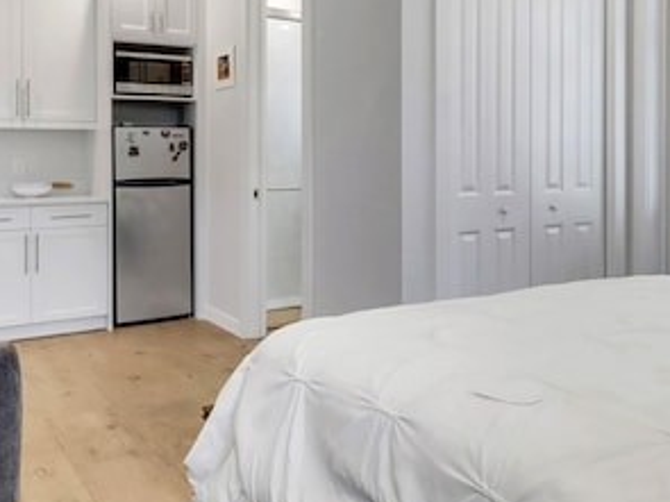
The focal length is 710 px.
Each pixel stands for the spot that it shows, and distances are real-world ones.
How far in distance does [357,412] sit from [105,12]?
4297 millimetres

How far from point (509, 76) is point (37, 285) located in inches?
128

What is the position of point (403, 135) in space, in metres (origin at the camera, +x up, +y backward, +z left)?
(0.52, -3.11, -0.31)

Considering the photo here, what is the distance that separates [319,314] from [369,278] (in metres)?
0.48

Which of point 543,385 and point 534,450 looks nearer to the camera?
point 534,450

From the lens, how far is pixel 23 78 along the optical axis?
4.73 meters

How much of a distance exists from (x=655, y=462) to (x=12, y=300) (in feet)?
14.6

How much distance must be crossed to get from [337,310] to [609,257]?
1.59 metres

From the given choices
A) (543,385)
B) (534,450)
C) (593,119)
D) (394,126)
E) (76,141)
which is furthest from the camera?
(76,141)

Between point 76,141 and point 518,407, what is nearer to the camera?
point 518,407

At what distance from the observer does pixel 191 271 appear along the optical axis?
5.24 meters

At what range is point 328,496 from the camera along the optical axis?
127cm

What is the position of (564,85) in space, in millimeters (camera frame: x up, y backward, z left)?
(889, -3685, -1229)

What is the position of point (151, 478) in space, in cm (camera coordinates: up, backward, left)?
(-83, -275, 67)

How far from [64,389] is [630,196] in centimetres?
322

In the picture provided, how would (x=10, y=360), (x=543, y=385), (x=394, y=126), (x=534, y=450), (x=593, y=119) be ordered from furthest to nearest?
(x=593, y=119) > (x=394, y=126) > (x=10, y=360) > (x=543, y=385) > (x=534, y=450)

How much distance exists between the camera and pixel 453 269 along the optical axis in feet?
11.0

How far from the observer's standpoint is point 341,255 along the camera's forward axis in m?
3.57

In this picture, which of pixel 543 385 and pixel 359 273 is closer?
pixel 543 385

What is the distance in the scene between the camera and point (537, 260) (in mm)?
3688

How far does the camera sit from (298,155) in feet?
17.6

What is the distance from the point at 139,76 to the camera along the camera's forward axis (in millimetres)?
4922

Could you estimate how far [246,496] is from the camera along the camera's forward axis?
4.82ft
